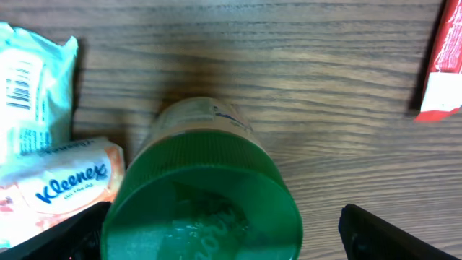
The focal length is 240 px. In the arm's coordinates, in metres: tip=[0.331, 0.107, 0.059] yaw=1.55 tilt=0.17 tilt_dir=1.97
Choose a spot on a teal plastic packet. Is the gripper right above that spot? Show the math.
Teal plastic packet: at (37, 61)
Spot straight below the gripper: (228, 215)
Offset right in the picture ≈ -0.084 m
Offset up in the picture ≈ 0.057 m
Picture right, in the arm's axes = (cos(yaw), sin(yaw)) = (cos(1.55), sin(1.55)) = (0.021, 1.000)
Picture up, in the arm's axes = (-sin(yaw), cos(yaw)) = (-1.000, 0.021)
Move = offset right × picture right + offset up × picture up = -0.084 × (0.021, 1.000) + 0.057 × (-1.000, 0.021) = (-0.059, -0.083) m
Target = tip + move = (0.331, 0.107) + (-0.059, -0.083) = (0.272, 0.024) m
Distance to move = √((-0.059)² + (-0.083)²) = 0.102 m
Lined up (within 0.02 m)? 0.102 ≥ 0.02, so no
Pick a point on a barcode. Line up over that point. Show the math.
Barcode: at (18, 79)
Spot straight below the gripper: (228, 215)
Offset right in the picture ≈ -0.093 m
Offset up in the picture ≈ 0.049 m
Picture right, in the arm's axes = (cos(yaw), sin(yaw)) = (cos(1.55), sin(1.55)) = (0.021, 1.000)
Picture up, in the arm's axes = (-sin(yaw), cos(yaw)) = (-1.000, 0.021)
Move = offset right × picture right + offset up × picture up = -0.093 × (0.021, 1.000) + 0.049 × (-1.000, 0.021) = (-0.051, -0.092) m
Target = tip + move = (0.331, 0.107) + (-0.051, -0.092) = (0.280, 0.015) m
Distance to move = √((-0.051)² + (-0.092)²) = 0.105 m
Lined up to begin with (within 0.02 m)? 0.105 ≥ 0.02, so no
